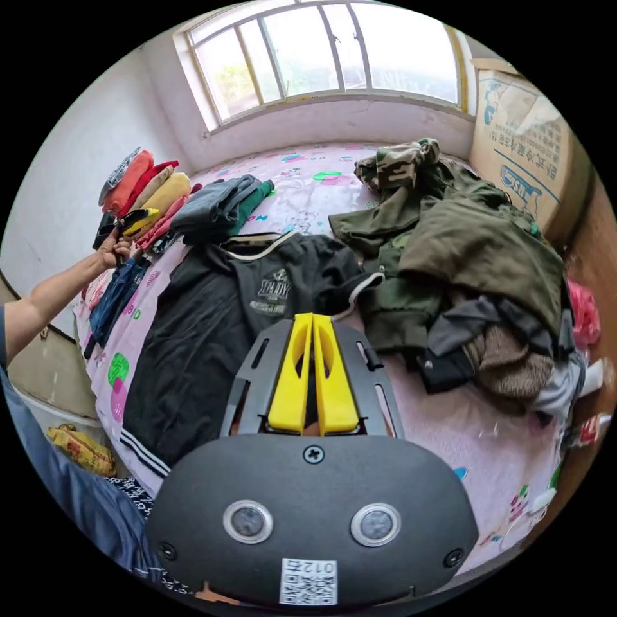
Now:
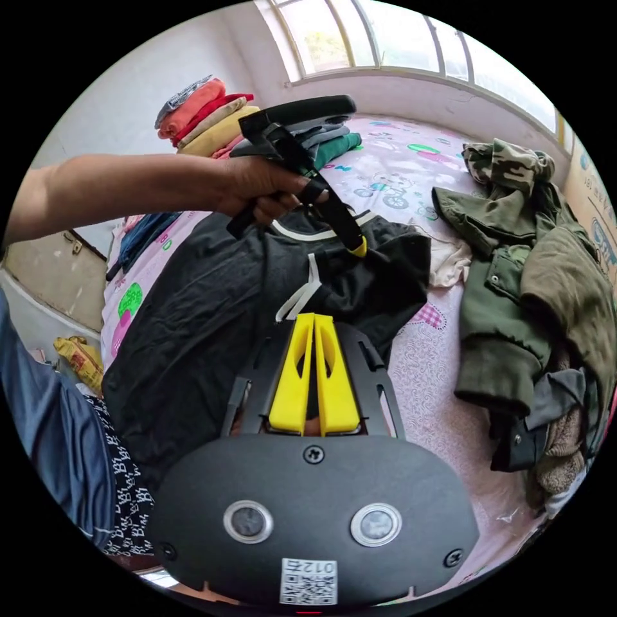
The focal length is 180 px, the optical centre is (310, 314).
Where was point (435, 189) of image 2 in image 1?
[329, 217]
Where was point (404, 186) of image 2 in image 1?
[309, 220]
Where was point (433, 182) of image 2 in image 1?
[334, 206]
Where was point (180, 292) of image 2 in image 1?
[162, 349]
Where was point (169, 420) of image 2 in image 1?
[182, 444]
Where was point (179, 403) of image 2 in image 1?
[186, 429]
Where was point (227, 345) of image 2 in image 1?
[210, 374]
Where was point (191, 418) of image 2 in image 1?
[198, 436]
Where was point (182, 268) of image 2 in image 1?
[158, 330]
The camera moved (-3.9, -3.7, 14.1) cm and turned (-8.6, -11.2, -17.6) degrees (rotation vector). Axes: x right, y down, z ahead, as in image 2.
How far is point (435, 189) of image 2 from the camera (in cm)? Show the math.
Same point in image 1: (329, 217)
Lens distortion: too large to triangulate
Depth ≈ 30.2 cm
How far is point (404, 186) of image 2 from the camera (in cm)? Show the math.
Same point in image 1: (309, 220)
Lens distortion: too large to triangulate
Depth ≈ 38.7 cm
